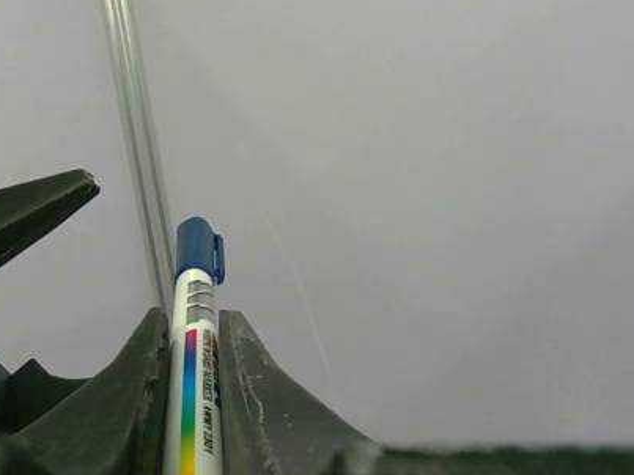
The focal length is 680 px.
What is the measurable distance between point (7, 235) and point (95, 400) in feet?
0.284

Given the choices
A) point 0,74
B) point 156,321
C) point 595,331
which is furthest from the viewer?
point 0,74

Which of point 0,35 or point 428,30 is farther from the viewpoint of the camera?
point 0,35

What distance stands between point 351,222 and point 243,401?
0.704 m

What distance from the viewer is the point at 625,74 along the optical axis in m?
0.647

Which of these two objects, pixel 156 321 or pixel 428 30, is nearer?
pixel 156 321

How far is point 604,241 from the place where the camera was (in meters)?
0.669

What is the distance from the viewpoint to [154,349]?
0.114 m

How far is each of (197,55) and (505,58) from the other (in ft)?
1.282

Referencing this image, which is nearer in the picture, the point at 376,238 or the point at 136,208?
the point at 376,238

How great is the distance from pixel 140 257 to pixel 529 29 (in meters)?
0.546

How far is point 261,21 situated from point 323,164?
19.3 centimetres

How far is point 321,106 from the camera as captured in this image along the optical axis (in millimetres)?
798

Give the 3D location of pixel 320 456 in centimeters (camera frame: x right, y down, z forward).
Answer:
(0.0, 2.3, 7.4)

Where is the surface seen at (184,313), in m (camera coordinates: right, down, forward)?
(-0.030, 0.017, 0.151)

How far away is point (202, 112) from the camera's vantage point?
88.8cm

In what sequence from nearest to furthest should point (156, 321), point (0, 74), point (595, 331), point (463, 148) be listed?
1. point (156, 321)
2. point (595, 331)
3. point (463, 148)
4. point (0, 74)

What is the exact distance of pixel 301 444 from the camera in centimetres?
7.8

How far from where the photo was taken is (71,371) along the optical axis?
79.0 cm

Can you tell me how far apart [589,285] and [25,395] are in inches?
22.03

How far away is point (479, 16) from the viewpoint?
0.703 meters

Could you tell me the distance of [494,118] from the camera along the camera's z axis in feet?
2.316

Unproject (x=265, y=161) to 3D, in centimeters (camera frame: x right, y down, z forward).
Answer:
(-6.8, -9.4, 84.5)
